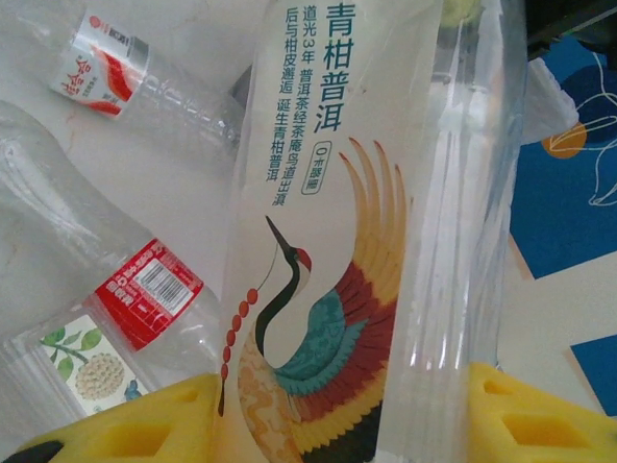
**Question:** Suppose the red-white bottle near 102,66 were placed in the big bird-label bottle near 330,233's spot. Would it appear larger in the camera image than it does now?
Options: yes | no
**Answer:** yes

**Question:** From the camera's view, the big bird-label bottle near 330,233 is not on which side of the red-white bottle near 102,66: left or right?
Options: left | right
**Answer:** left

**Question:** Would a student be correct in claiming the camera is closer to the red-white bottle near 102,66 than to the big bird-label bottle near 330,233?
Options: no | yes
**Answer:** no

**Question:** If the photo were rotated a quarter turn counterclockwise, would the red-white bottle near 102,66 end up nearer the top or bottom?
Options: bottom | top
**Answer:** bottom

